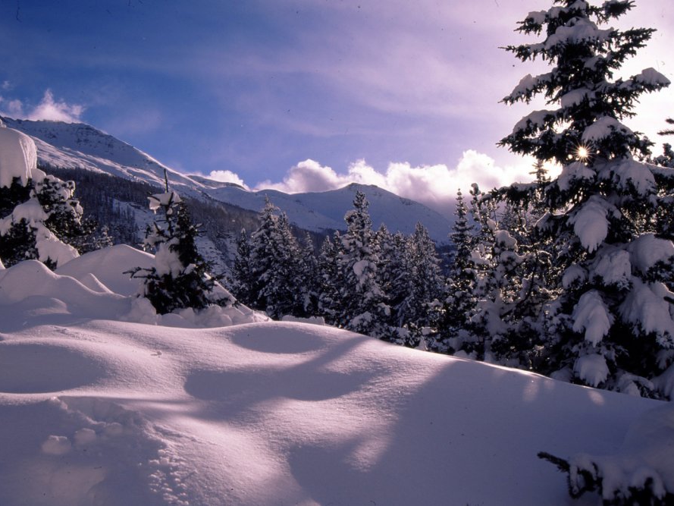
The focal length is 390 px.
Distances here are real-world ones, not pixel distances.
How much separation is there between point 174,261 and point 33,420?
8.60m

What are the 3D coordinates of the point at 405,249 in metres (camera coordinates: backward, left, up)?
(-40.17, -6.96, 0.37)

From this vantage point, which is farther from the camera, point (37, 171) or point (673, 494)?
point (37, 171)

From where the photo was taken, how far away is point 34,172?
18.9 m

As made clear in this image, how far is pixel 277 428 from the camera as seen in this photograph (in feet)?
14.8

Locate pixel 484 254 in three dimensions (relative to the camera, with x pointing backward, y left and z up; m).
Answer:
(-15.62, -5.84, -0.07)

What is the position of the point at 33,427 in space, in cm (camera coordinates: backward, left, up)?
(-366, 282, -162)

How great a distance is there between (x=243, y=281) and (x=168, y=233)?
2362cm

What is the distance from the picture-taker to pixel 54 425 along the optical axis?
3.72 metres

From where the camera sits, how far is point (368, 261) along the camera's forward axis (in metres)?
25.2

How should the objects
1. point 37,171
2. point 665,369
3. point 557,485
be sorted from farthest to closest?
point 37,171, point 665,369, point 557,485

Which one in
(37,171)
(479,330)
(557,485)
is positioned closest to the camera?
(557,485)

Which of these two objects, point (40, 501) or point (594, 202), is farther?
point (594, 202)

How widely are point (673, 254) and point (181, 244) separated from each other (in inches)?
491

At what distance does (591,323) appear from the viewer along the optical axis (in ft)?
27.7

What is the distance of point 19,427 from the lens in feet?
12.0

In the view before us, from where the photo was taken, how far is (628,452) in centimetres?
337

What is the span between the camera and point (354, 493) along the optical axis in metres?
3.60

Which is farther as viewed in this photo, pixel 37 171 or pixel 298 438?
pixel 37 171

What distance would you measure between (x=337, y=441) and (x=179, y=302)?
9.16 m

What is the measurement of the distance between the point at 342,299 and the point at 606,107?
20.0 metres

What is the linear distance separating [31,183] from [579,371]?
23779 millimetres

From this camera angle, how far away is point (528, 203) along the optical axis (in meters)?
10.4
